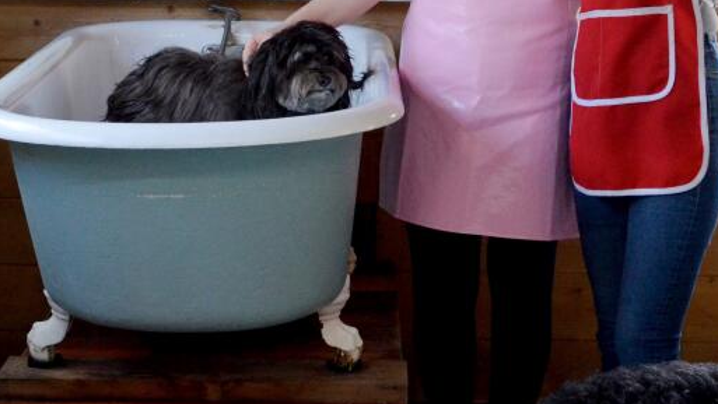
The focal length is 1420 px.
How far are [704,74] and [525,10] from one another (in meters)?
0.37

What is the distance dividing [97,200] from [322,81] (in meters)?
0.44

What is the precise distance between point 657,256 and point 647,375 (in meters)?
0.42

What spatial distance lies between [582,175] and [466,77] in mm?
324

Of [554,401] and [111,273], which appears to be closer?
[554,401]

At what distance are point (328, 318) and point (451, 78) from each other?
491mm

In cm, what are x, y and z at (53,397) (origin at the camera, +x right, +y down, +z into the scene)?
(-53, 34, 251)

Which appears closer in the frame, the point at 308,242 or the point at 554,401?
the point at 554,401

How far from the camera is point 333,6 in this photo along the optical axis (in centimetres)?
263

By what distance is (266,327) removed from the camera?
8.59 ft

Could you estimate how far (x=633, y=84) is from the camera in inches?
89.4

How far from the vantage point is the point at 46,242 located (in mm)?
2463

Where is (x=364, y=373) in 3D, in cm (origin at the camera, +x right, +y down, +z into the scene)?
(1, 31, 258)

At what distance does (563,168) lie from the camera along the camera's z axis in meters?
2.55

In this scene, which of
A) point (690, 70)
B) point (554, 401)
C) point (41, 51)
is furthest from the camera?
point (41, 51)

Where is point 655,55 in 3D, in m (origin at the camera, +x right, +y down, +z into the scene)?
(0.47, -0.23, 2.25)

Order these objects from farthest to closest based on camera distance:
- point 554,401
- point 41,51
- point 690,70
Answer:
1. point 41,51
2. point 690,70
3. point 554,401

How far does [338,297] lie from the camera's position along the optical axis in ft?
8.61

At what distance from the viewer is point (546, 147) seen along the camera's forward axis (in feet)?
8.29

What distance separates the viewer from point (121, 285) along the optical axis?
243cm

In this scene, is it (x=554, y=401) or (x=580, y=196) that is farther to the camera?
(x=580, y=196)

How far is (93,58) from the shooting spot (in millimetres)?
3203

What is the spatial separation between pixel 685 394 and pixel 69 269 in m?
1.12
